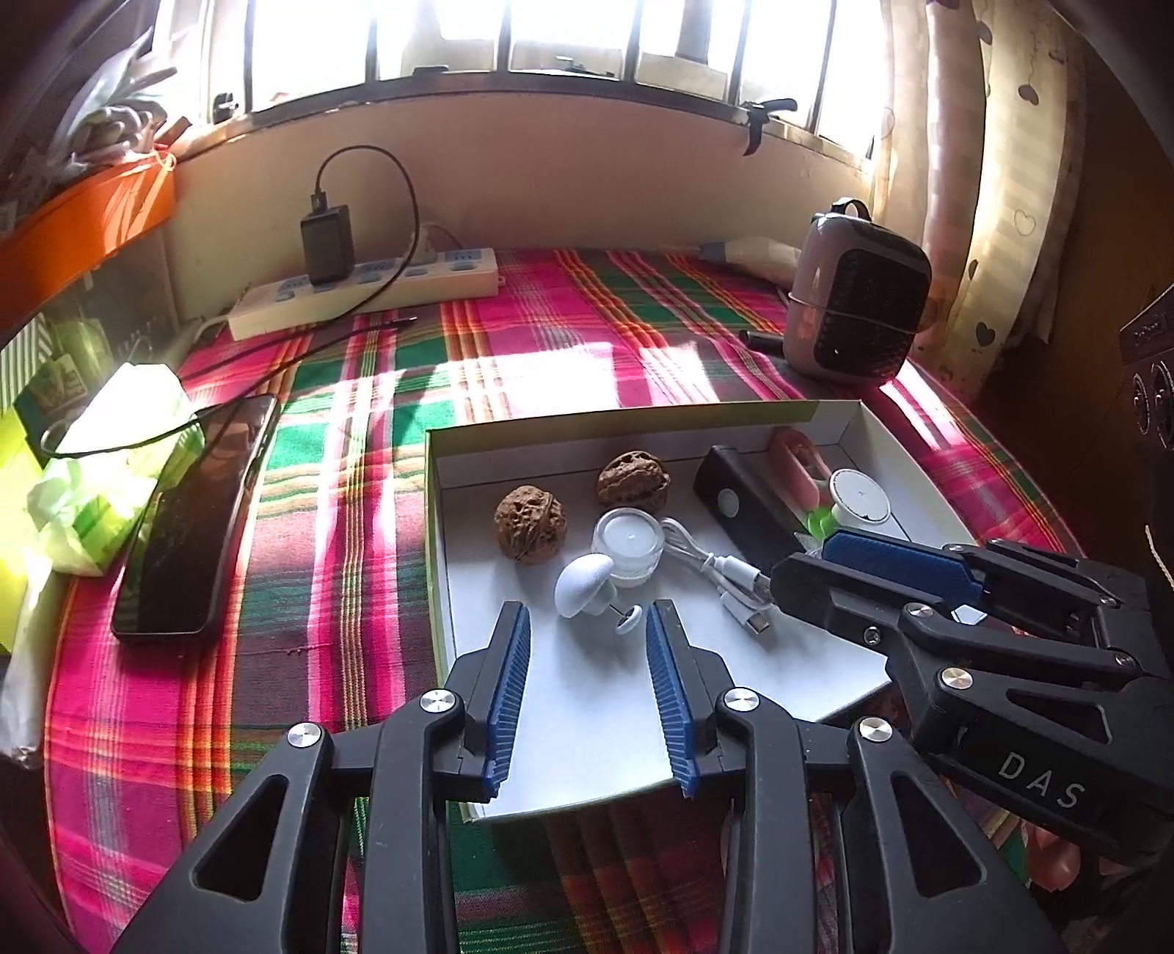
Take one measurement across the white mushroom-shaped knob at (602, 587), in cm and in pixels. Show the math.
True size ≈ 2.0 cm
Edges: (594, 614), (611, 559)
Apparent size = √((611 - 594)² + (614 - 559)²) = 58 px
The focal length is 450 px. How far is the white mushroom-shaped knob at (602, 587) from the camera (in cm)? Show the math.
Depth = focal length × true size / apparent size = 450 × 2.0 / 58 = 15.5 cm
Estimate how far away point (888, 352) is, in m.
0.285
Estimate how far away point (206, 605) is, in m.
0.133
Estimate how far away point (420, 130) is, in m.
0.323
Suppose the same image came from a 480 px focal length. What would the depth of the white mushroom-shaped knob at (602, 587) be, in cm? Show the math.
Depth = focal length × true size / apparent size = 480 × 2.0 / 58 = 16.6 cm
